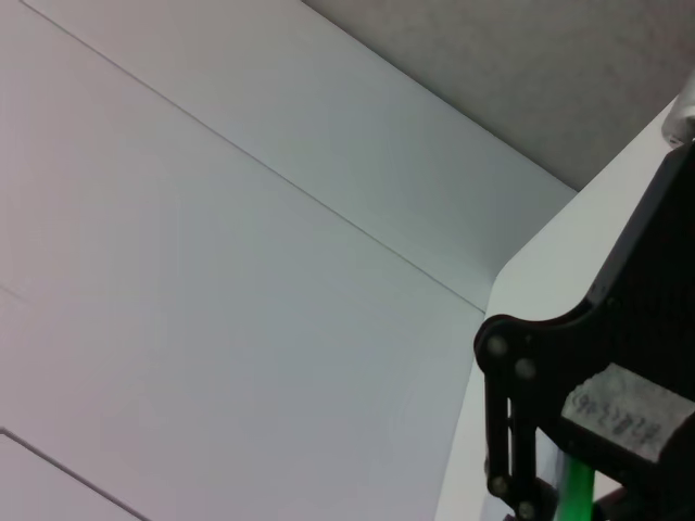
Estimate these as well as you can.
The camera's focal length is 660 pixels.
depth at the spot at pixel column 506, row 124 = 104 cm.
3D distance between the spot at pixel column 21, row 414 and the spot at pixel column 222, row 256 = 23 cm.
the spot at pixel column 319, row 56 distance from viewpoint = 93 cm.
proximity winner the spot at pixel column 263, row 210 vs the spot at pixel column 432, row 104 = The spot at pixel column 263, row 210.
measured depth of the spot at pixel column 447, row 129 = 99 cm.
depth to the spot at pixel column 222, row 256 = 63 cm.
